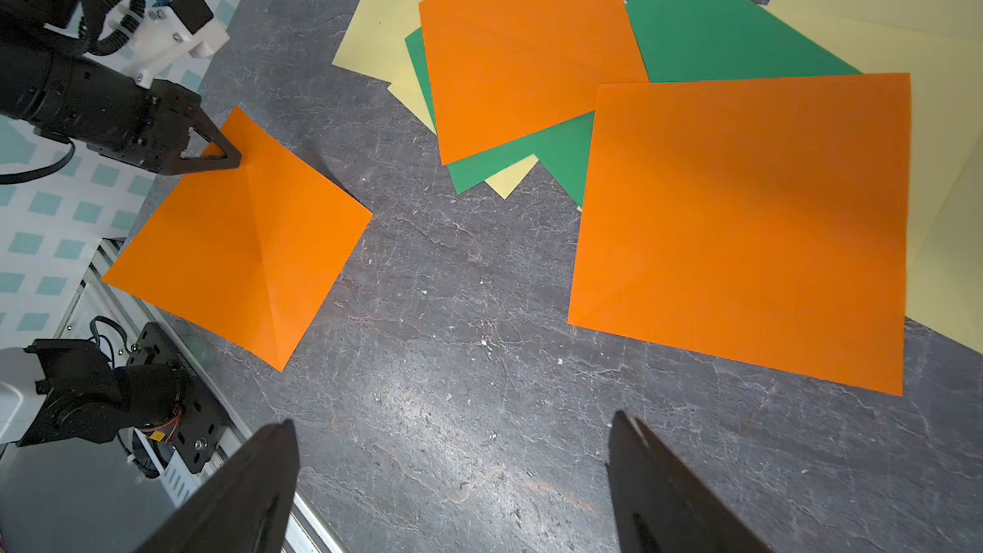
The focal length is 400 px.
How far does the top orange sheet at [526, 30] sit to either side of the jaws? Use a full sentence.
Compared with the fingertips, the top orange sheet at [526, 30] sits off to the side by 3.0 in right.
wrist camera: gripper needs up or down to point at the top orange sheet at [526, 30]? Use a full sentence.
In image space, the end effector points at the top orange sheet at [526, 30] after moving up.
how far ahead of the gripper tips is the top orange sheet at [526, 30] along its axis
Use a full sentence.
Ignoring sideways offset, the top orange sheet at [526, 30] is ahead of the fingertips along the gripper's pointing direction by 14.4 in.
